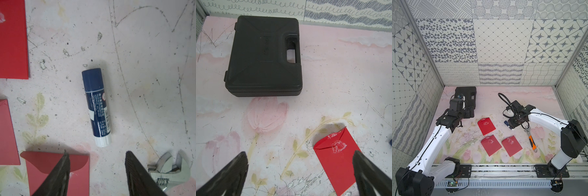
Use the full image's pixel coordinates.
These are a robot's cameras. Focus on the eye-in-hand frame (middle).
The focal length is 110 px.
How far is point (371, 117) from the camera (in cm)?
33.1
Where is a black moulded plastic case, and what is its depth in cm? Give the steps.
Location: (263, 55)
Edge pixels: (230, 56), (300, 56)
Apparent size = 300 - 230 = 70 px
Real size ≈ 18.4 cm
Depth = focal length * real size / apparent size = 110 * 18.4 / 70 = 28.9 cm
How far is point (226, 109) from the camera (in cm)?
29.8
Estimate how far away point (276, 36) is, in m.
0.314
